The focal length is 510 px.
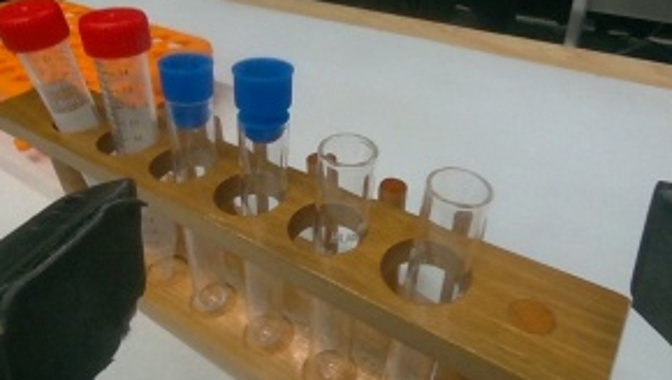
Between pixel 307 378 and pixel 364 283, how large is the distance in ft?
0.249

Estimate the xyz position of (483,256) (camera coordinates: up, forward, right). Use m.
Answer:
(-0.017, 0.130, 0.038)

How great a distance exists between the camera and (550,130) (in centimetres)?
33.3

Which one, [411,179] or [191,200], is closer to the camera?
[191,200]

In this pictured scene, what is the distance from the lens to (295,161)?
1.045ft

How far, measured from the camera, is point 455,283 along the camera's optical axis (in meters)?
0.120

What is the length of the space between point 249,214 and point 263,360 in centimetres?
6.8

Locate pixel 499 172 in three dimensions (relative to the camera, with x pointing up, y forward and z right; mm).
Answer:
(11, 300, 97)

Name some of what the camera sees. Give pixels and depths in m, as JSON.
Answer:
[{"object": "wooden rack", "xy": [332, 276], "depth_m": 0.128}]

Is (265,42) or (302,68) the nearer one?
(302,68)

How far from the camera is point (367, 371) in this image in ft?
0.599

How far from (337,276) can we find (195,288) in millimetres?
97

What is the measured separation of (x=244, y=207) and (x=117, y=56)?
0.061 meters

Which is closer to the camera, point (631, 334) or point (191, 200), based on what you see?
point (191, 200)

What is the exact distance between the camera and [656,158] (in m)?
0.304

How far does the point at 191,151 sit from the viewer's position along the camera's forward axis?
159 millimetres

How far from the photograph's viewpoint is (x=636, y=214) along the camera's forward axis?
0.876ft

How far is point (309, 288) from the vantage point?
13.4 cm
